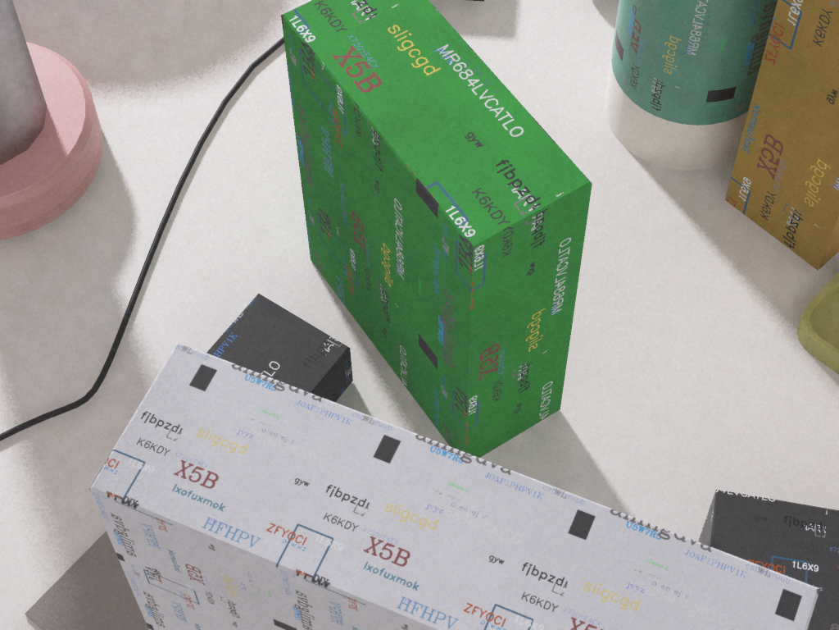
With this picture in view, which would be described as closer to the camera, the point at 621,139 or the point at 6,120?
the point at 6,120

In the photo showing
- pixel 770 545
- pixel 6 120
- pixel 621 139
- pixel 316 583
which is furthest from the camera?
pixel 621 139

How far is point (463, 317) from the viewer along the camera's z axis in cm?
66.5

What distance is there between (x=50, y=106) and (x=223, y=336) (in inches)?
7.10

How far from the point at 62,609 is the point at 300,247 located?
9.11 inches

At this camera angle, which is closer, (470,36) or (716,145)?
(716,145)

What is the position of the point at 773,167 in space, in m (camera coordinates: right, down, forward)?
(0.183, -0.076, 0.809)

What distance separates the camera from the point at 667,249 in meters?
0.844

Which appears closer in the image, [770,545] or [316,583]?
[316,583]

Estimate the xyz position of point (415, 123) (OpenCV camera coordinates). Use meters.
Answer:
(-0.002, -0.079, 0.646)

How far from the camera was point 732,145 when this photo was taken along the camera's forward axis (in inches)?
33.99

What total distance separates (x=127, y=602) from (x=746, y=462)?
30.8 cm

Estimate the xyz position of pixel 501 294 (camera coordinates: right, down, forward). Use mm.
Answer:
(34, -8, 657)

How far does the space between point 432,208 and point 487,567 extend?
24.2cm

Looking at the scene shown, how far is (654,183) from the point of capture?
86.7cm

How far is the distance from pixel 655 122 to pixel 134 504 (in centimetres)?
49.1

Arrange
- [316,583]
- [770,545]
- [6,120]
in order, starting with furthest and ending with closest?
[6,120] → [770,545] → [316,583]

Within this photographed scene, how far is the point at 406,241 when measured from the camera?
26.82 inches

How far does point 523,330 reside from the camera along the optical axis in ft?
2.285

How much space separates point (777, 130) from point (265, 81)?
299 millimetres

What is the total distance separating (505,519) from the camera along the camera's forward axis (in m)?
0.424

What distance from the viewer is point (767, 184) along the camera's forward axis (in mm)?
822

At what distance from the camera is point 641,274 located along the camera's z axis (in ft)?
2.741
